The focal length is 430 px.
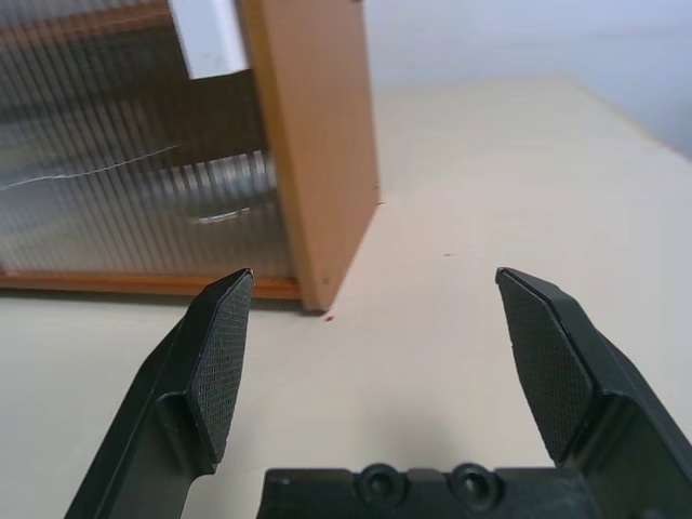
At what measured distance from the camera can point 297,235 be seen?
207 mm

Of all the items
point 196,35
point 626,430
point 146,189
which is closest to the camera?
point 626,430

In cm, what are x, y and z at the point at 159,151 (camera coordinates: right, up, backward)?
(-8.9, 5.3, -20.9)

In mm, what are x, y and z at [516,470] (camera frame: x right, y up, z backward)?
(26, -32, -63)

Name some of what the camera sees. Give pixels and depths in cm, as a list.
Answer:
- white handle (211, 31): 15.8 cm

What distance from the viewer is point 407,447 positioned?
0.16 m

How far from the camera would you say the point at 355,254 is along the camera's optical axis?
28.3cm

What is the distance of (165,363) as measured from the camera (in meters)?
0.07

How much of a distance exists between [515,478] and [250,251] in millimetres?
190

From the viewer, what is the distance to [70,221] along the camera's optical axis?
24.9 centimetres

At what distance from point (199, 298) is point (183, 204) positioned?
15.3 centimetres

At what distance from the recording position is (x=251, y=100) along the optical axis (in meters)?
0.18

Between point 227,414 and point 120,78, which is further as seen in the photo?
point 120,78

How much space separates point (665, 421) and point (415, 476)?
0.124ft

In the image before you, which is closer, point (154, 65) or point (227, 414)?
point (227, 414)

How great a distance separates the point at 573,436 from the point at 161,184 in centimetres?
21.0

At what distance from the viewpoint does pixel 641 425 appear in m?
0.06

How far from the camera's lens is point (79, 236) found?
0.26 meters
